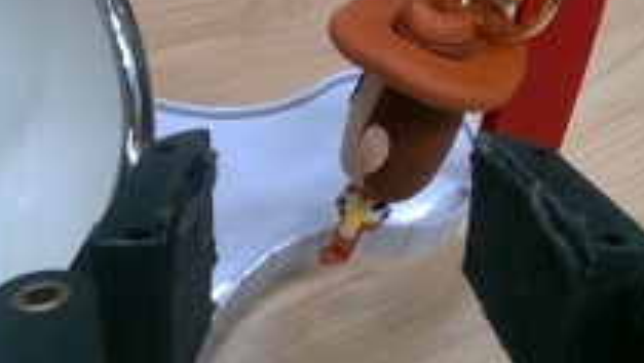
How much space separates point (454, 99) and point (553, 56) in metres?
0.043

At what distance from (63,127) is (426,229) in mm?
100

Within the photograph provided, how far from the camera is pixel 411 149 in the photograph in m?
0.115

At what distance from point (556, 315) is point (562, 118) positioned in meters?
0.085

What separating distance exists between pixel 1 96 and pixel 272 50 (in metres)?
0.104

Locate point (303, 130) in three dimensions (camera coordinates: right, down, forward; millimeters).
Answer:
(-6, -15, 196)

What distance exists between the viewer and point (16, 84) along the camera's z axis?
145 millimetres

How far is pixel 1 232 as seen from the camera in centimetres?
15.2

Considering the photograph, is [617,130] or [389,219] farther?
[617,130]

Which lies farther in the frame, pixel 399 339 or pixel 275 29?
pixel 275 29

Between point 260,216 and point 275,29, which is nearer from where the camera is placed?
point 260,216

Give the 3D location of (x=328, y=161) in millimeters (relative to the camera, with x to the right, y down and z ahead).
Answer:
(1, -6, 191)

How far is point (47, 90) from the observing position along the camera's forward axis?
0.470 feet

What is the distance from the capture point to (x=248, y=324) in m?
0.173

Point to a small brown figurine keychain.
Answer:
(411, 109)

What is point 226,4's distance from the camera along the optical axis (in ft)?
0.782

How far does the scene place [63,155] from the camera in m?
0.141

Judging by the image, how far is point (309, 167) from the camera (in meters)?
0.189
